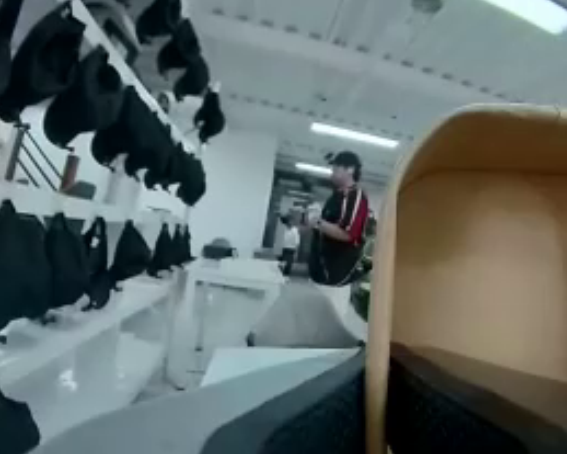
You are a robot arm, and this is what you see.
How far from the container at column 548, row 281 is the point at column 482, row 347?
a: 0.07 meters
b: 0.04 meters
c: 0.03 meters
b
Along the viewing direction, how far away is the container at column 548, row 281?
a: 0.35 meters
b: 0.12 meters
c: 0.24 meters
d: 0.17 meters
b
Which one's nearer, the point at column 333, row 266 or the point at column 158, row 220?
a: the point at column 333, row 266
b: the point at column 158, row 220
b
Could you tell me how far apart the point at column 222, row 51 and the point at column 158, row 220 really are?
a: 2.51 meters
b: 4.93 meters
a
What's the distance from my viewpoint to the point at column 419, row 27?
a: 2.18 meters
b: 1.02 meters
a
